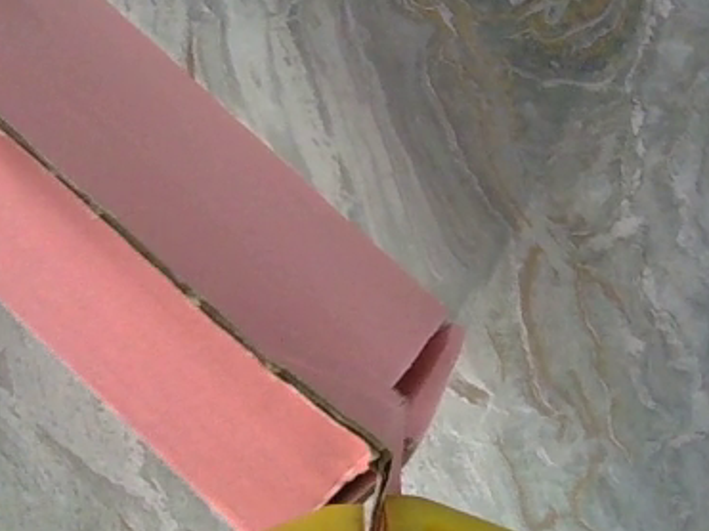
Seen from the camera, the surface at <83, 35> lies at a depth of 16 cm.
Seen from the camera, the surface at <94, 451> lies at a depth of 27 cm.
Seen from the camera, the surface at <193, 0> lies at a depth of 25 cm.
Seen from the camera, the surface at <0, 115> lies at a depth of 11 cm.
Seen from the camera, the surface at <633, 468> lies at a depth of 23 cm.
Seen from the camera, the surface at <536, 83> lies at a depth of 23 cm.
